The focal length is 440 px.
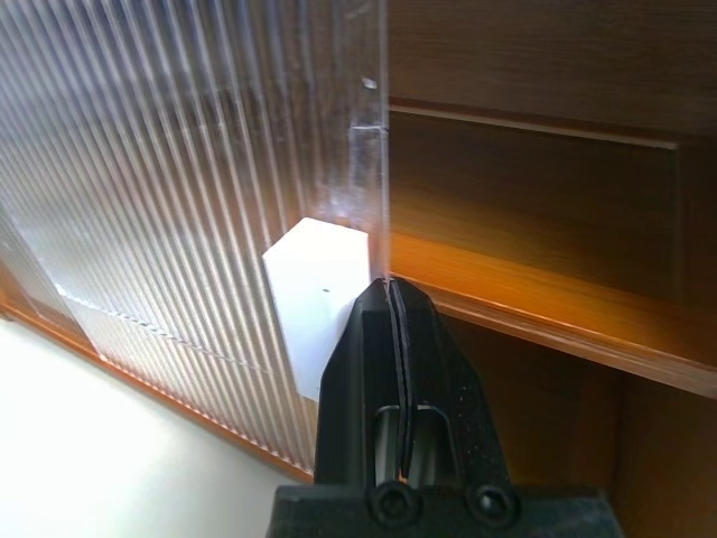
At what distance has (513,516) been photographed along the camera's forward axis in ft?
0.19

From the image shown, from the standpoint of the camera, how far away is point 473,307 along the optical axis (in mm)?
185

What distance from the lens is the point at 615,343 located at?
0.533 ft

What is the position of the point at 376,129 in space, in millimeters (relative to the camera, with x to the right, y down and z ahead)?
(5, -29, 93)

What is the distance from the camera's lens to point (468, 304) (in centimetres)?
18.5

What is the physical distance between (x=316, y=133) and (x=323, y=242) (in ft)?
0.08

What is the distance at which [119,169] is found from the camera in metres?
0.17

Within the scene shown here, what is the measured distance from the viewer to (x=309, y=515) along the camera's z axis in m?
0.06

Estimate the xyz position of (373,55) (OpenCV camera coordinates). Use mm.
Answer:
(4, -43, 88)

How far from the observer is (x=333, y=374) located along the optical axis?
77 mm

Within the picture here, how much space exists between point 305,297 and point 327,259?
0.53 inches

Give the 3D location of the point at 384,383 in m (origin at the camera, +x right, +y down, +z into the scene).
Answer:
(0.005, 0.019, 0.073)

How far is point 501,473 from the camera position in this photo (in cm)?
6.4

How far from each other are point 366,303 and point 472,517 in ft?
0.15

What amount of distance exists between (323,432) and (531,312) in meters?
0.13

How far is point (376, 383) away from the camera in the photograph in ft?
0.24
